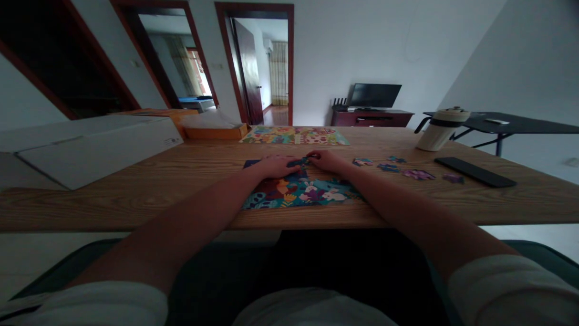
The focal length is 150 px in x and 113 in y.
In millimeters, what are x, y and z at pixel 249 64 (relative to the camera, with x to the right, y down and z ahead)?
(-686, -2234, 2603)

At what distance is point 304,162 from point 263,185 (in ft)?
0.551

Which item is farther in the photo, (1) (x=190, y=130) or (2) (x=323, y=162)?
(1) (x=190, y=130)

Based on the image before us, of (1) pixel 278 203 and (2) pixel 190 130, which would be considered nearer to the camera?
(1) pixel 278 203

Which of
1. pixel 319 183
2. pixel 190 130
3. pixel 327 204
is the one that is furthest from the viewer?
pixel 190 130

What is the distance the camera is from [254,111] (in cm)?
314.9

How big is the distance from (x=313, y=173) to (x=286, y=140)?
31.0 cm

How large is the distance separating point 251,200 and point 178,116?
1.892ft

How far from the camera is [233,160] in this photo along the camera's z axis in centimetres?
48.6

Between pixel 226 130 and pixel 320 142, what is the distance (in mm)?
399

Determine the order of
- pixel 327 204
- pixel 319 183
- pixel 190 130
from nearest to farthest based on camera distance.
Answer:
pixel 327 204, pixel 319 183, pixel 190 130

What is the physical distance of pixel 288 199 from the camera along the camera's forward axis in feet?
1.067

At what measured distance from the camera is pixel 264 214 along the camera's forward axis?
0.284 metres

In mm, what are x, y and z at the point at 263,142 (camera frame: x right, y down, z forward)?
(-107, -112, 634)

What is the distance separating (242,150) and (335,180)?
358mm

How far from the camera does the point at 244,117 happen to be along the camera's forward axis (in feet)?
9.090

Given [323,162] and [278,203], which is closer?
[278,203]

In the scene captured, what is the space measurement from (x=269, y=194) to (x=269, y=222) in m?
0.084

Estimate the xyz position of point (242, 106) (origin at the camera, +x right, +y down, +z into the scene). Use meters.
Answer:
(-0.794, -1.278, 2.596)

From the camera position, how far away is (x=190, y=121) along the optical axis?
0.612 meters

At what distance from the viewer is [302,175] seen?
1.350ft

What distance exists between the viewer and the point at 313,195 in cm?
33.6

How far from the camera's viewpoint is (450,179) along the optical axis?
15.47 inches
